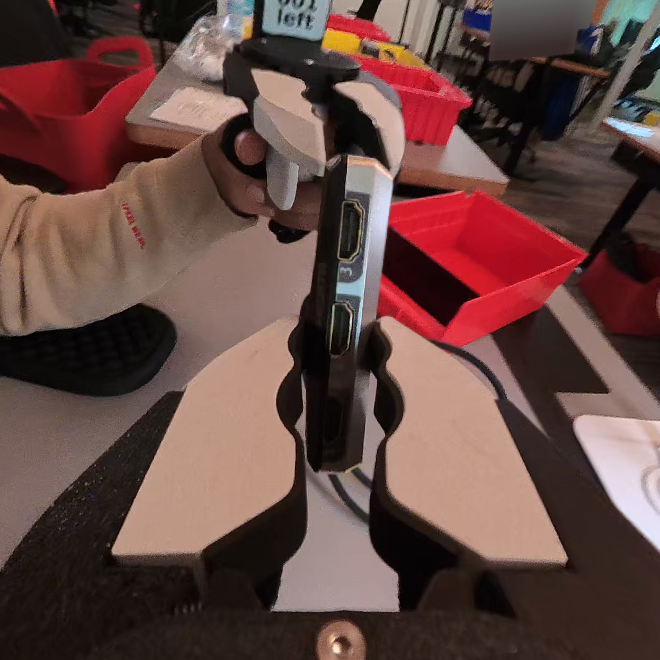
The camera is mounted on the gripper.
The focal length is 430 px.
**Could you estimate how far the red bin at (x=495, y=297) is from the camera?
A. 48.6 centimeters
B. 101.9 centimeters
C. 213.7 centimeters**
A

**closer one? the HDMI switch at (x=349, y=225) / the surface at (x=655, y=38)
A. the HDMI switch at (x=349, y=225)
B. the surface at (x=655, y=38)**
A

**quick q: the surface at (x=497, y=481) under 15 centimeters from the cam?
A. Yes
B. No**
A

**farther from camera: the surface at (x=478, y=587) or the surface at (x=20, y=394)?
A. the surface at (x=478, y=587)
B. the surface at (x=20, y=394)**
B

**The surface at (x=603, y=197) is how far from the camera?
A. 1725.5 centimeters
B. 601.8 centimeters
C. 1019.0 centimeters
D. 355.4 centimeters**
D

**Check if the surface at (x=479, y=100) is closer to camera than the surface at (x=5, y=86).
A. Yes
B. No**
B

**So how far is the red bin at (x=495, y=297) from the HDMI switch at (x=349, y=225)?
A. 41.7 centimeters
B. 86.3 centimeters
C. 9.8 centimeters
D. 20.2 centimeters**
A

